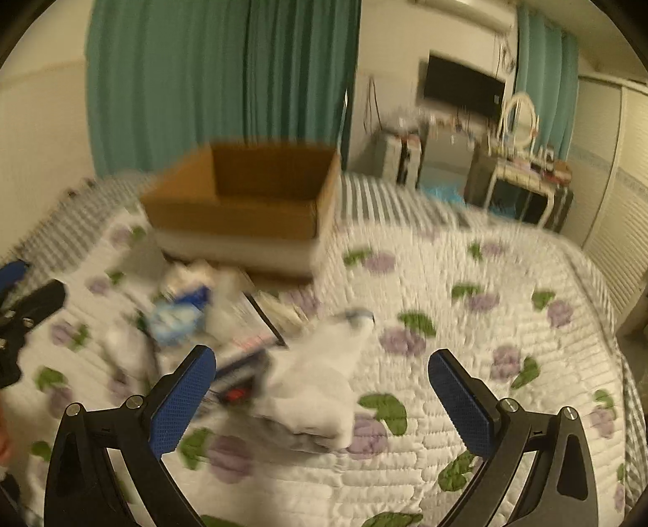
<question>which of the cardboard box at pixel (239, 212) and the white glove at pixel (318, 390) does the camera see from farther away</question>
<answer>the cardboard box</answer>
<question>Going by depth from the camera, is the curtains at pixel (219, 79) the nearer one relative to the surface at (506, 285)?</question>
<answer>no</answer>
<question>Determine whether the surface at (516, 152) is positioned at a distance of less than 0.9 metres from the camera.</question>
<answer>no</answer>
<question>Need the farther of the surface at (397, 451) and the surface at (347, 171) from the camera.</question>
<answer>the surface at (347, 171)</answer>
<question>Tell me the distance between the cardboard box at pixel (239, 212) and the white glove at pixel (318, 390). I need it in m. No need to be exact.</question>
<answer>around 0.17 metres</answer>
